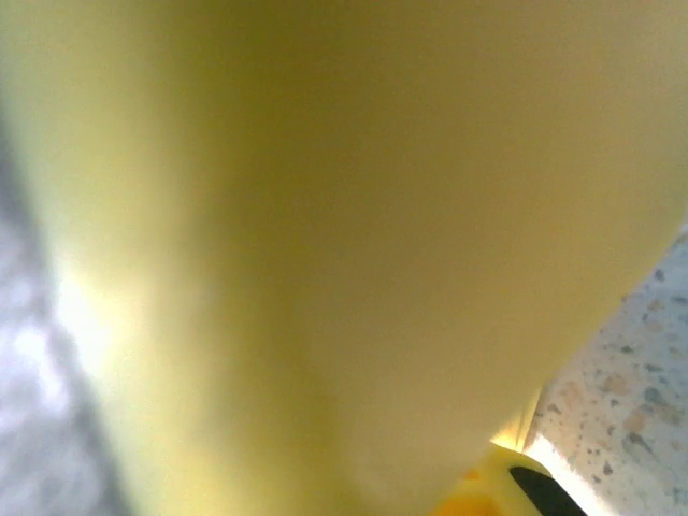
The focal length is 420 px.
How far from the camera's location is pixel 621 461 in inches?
3.10

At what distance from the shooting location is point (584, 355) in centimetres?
8.1

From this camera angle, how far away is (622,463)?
0.258 ft

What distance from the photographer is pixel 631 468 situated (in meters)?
0.08

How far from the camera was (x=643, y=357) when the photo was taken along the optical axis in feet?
0.24

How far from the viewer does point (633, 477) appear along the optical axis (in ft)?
0.25

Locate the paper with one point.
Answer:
[323, 247]

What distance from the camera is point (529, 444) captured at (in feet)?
0.31

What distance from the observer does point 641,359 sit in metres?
0.07
